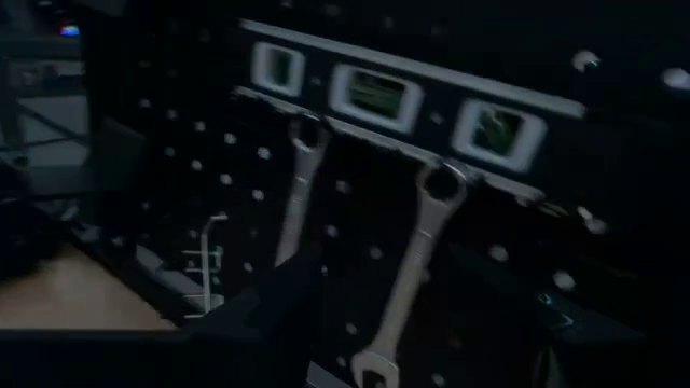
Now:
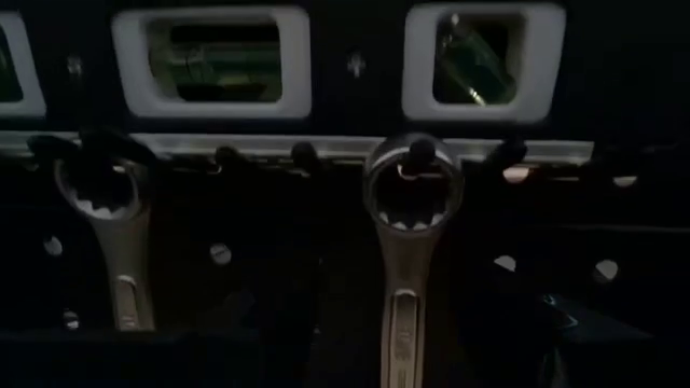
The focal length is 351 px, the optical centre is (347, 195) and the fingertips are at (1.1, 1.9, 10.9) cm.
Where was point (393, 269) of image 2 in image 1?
[423, 220]
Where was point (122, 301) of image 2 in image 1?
[297, 189]
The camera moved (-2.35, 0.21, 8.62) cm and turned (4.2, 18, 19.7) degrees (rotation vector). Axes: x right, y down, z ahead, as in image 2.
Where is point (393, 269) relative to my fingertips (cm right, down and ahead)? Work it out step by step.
Same point in image 1: (423, 220)
Lens distortion: small
Without the rotation = (423, 220) rotated by (-4.2, -18, -19.7) degrees = (322, 237)
Disparity in x = 322 − 393 = -71 px
Pixels from centre = 322 − 347 = -25 px
Depth = (focal length × move right − pixels from centre × move ahead) ÷ disparity = (351 × (-2.35) − (-25) × 8.62) ÷ (-71) = (-824.85 − (-215.5)) ÷ (-71) = -609.35 ÷ (-71) = 8.6 cm
Right of the camera = (x − centre x) × depth ÷ focal length = (393 − 347) × 8.6 ÷ 351 = 1.1 cm
Down from the camera = (y − centre y) × depth ÷ focal length = (269 − 195) × 8.6 ÷ 351 = 1.8 cm
Offset = (right, down, depth) − fingertips = (1.1, 1.8, 8.6) − (1.1, 1.9, 10.9) = (0.0, -0.1, -2.3) cm
If I closed now, would that point be between the fingertips? yes
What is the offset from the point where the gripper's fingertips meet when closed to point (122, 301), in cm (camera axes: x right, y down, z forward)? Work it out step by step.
Same point in image 1: (297, 189)
Lens distortion: small
Without the rotation = (297, 189) rotated by (-4.2, -18, -19.7) degrees = (183, 254)
Disparity in x = 183 − 122 = 61 px
Pixels from centre = 183 − 347 = -164 px
Depth = (focal length × move right − pixels from centre × move ahead) ÷ disparity = (351 × (-2.35) − (-164) × 8.62) ÷ 61 = (-824.85 − (-1413.68)) ÷ 61 = 588.83 ÷ 61 = 9.7 cm
Right of the camera = (x − centre x) × depth ÷ focal length = (122 − 347) × 9.7 ÷ 351 = -6.2 cm
Down from the camera = (y − centre y) × depth ÷ focal length = (301 − 195) × 9.7 ÷ 351 = 2.9 cm
Offset = (right, down, depth) − fingertips = (-6.2, 2.9, 9.7) − (1.1, 1.9, 10.9) = (-7.3, 1.0, -1.2) cm
If I closed now, would that point be between the fingertips? no
